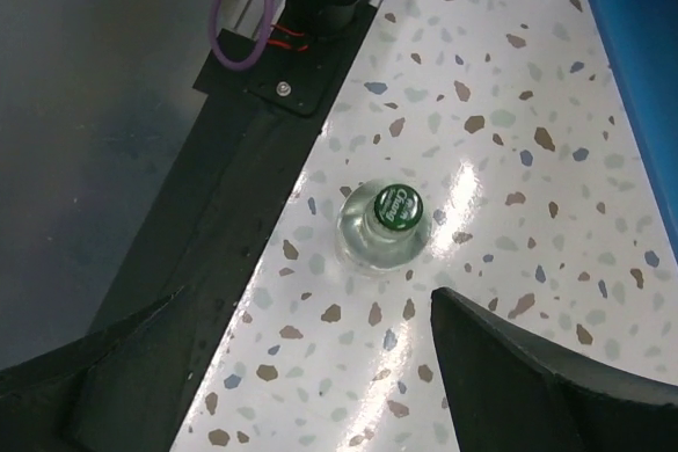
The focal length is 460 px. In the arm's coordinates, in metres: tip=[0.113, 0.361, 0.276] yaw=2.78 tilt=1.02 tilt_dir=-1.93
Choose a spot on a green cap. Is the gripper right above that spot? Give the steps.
Green cap: at (398, 204)
Where the gripper would land: (315, 303)
Error right in the image ~ 0.046 m
Error up in the image ~ 0.053 m
Image right, in the arm's axes = (cos(yaw), sin(yaw)) = (cos(2.78), sin(2.78)) = (-0.935, 0.354)
Image up, in the arm's axes = (-sin(yaw), cos(yaw)) = (-0.354, -0.935)
Move = error right * image right + error up * image up = 0.046 * (-0.935, 0.354) + 0.053 * (-0.354, -0.935) = (-0.062, -0.033) m
Goal = tip + move = (0.113, 0.361) + (-0.062, -0.033) = (0.051, 0.328) m
Distance to move = sqrt((-0.062)**2 + (-0.033)**2) = 0.070 m
Lined up (within 0.02 m)? 0.070 >= 0.02, so no
